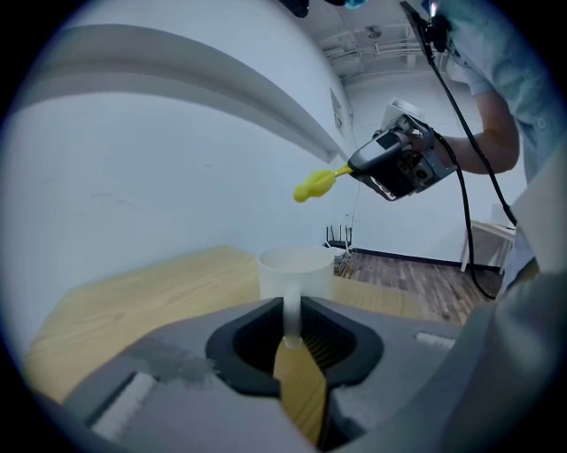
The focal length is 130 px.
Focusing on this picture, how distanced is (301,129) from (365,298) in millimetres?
1134

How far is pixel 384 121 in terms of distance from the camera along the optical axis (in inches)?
6.63

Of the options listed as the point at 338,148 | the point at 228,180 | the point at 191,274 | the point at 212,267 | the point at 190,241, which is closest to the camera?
the point at 191,274

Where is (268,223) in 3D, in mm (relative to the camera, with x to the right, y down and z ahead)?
(-90, -34, 746)

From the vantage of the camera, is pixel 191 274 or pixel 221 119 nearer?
pixel 191 274

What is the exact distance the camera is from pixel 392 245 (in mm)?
1682

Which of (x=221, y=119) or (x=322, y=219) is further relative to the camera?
(x=322, y=219)

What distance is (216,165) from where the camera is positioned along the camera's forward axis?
18.48 inches

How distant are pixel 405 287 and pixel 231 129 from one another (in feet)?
6.451

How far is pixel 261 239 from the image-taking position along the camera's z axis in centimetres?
71.2

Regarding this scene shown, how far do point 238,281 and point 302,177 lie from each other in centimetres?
92.0

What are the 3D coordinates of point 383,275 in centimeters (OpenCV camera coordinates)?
(118.4, 55.7, 136.0)

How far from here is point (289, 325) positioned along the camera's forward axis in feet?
0.311

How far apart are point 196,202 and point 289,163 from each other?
640mm

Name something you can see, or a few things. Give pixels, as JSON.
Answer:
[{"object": "cup", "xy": [295, 269]}]

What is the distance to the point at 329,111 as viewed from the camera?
94.8cm

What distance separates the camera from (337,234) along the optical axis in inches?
67.49

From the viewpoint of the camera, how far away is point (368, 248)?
188.8 cm
